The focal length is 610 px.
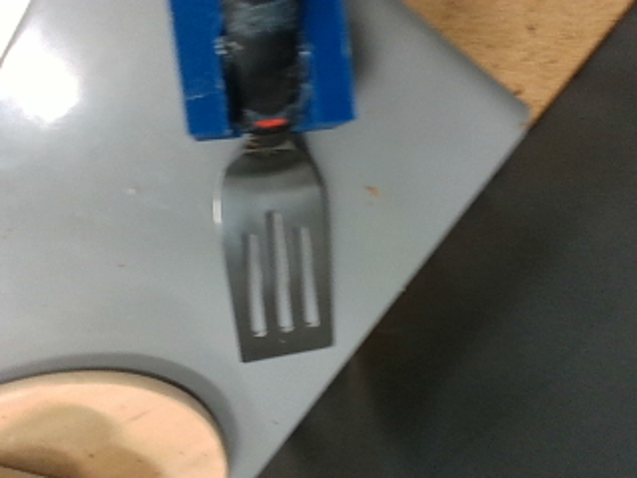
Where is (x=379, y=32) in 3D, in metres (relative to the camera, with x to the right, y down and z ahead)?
(0.019, -0.074, 0.223)

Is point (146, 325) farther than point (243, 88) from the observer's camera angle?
Yes

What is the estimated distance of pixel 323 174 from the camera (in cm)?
23.8

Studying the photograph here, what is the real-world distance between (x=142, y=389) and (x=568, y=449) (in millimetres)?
238

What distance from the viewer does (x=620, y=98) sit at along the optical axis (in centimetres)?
44.9

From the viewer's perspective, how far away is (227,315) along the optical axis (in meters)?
0.255

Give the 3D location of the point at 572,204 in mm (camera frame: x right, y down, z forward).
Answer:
(172, -23, 431)

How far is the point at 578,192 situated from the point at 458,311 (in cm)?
12.1

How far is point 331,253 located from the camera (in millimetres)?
253

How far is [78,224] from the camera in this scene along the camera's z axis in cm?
22.7

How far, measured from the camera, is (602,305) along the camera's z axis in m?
0.372

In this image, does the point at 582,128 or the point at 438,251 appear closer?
the point at 582,128

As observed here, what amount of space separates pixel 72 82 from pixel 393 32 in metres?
0.114

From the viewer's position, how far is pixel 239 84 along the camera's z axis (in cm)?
17.8

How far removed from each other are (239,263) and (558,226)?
0.272 metres

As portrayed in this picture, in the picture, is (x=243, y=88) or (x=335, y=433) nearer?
(x=243, y=88)

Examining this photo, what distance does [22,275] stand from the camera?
231 mm

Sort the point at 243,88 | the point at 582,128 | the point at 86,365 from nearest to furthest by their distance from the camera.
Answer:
1. the point at 243,88
2. the point at 86,365
3. the point at 582,128

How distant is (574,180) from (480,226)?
81mm

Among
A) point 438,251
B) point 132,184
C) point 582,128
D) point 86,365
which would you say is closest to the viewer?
point 132,184

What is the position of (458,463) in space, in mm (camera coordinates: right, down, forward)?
(84, 145, 392)

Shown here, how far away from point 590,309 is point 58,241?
30.4 cm

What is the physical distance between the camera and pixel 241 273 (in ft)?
0.806
